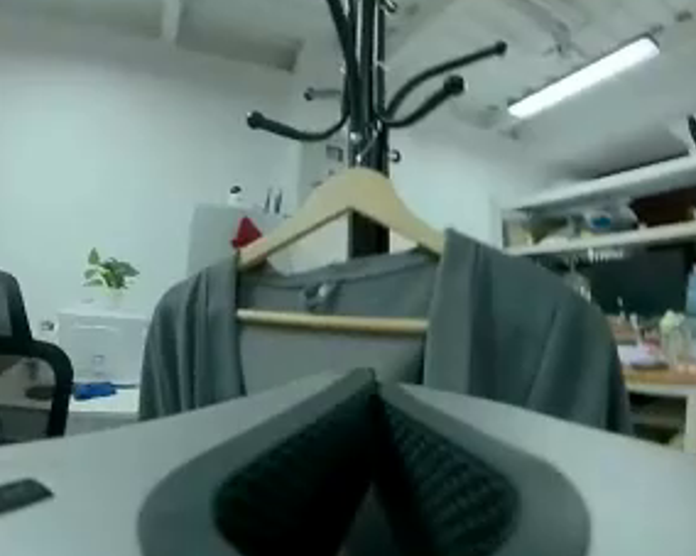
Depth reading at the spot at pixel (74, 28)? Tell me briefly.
Approximately 1.74 meters.
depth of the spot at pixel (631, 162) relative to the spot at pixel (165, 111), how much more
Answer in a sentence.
My estimate is 1.15 meters.
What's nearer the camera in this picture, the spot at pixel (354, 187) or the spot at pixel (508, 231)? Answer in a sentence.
The nearer one is the spot at pixel (354, 187).
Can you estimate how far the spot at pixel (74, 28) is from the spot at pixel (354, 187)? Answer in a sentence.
My estimate is 2.70 meters.
